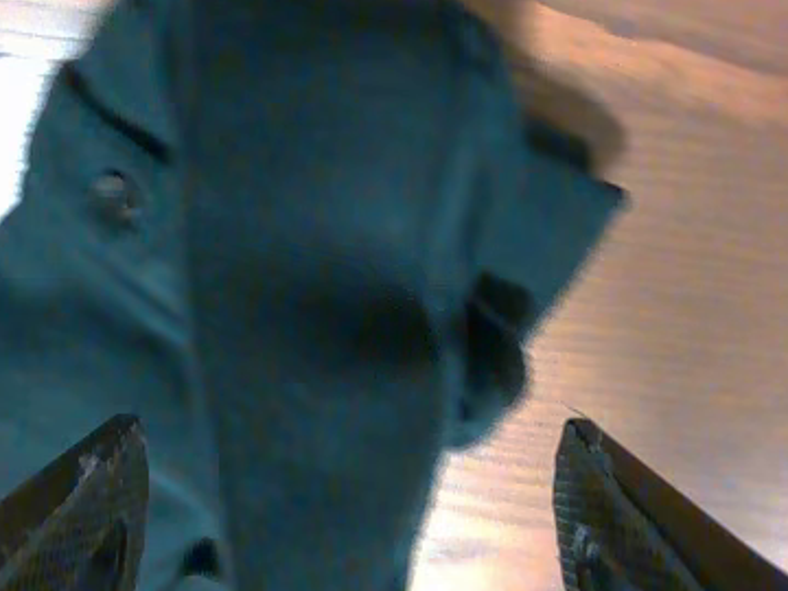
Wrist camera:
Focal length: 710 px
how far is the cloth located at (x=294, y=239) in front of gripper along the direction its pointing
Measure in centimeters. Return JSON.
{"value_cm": 7.0}
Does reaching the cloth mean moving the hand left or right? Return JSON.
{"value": "left"}
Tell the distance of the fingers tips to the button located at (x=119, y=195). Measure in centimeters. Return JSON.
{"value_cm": 10.0}
